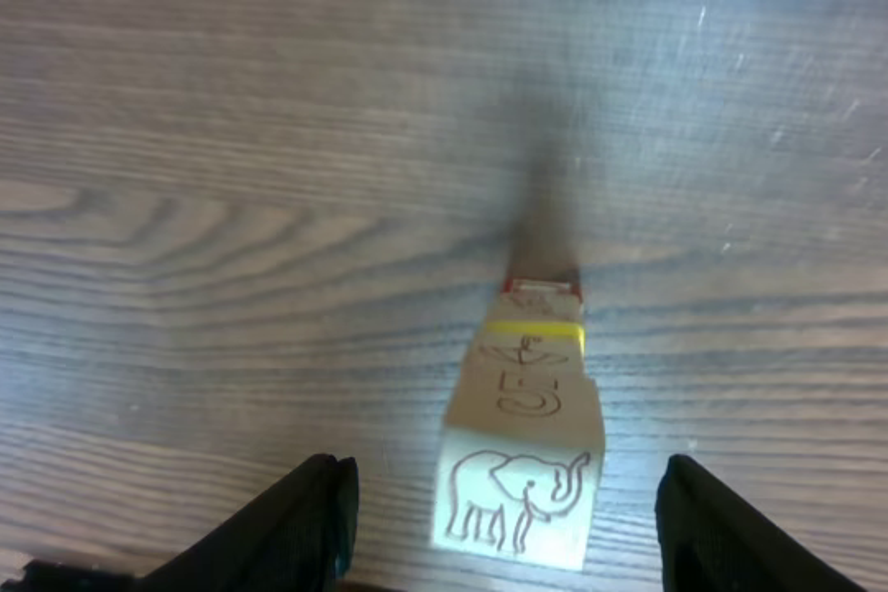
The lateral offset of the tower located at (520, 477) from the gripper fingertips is 0.3 inches right.
